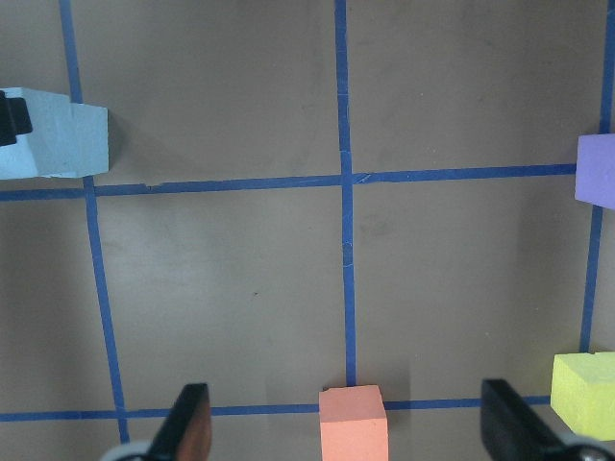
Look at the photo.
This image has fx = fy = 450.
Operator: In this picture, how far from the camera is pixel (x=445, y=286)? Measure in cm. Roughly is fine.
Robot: Approx. 44 centimetres.
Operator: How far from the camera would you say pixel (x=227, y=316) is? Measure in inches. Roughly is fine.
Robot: Approx. 18 inches.
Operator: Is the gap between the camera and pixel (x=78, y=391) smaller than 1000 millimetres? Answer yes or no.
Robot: Yes.
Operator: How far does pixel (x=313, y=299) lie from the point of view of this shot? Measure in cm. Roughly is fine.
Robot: Approx. 45 centimetres.
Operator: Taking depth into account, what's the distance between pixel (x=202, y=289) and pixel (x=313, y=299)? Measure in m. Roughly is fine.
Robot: Approx. 0.11 metres.
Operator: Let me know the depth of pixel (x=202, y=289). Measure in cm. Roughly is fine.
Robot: Approx. 45 centimetres.
